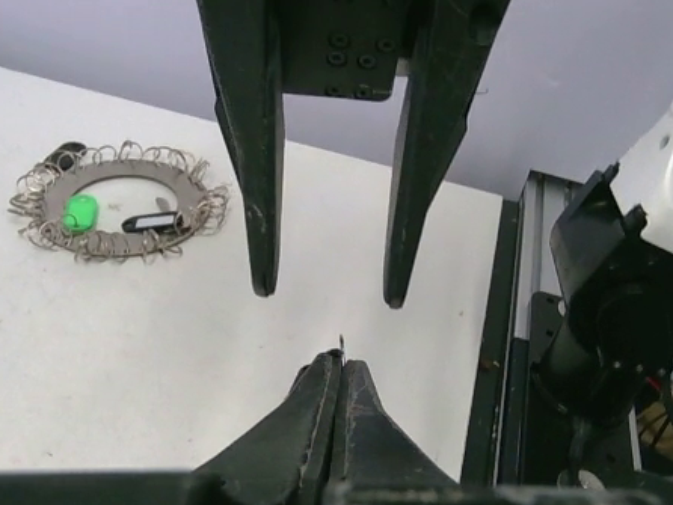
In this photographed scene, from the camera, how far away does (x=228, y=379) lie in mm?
374

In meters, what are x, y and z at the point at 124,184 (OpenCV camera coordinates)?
(-0.185, -0.058, 0.532)

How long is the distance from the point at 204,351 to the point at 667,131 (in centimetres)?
29.5

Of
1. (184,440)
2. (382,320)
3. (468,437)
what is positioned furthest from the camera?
(382,320)

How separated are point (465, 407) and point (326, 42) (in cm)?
27.3

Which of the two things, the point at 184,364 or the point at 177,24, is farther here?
the point at 177,24

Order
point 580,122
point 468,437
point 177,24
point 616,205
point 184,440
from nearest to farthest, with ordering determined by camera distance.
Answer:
point 616,205, point 184,440, point 468,437, point 580,122, point 177,24

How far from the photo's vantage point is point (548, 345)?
0.42 meters

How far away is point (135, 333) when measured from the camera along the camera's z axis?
39.5 centimetres

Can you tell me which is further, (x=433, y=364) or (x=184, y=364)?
(x=433, y=364)

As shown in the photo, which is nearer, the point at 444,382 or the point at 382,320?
the point at 444,382

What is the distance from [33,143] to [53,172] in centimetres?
6.4

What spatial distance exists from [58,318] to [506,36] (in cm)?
45.5

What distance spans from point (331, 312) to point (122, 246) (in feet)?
0.55

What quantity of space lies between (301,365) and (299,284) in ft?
0.27

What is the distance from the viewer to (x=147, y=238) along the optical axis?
1.522 feet

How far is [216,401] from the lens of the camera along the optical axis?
1.179 ft

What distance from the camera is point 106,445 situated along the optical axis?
327 millimetres

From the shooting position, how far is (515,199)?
649 millimetres

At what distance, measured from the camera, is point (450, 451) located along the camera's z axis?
0.35 metres

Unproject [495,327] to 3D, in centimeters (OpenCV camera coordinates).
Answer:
(12.1, 5.8, 44.4)

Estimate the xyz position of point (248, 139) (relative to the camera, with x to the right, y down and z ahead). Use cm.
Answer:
(-2.2, -2.8, 15.5)

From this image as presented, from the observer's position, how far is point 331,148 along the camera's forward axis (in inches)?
26.37
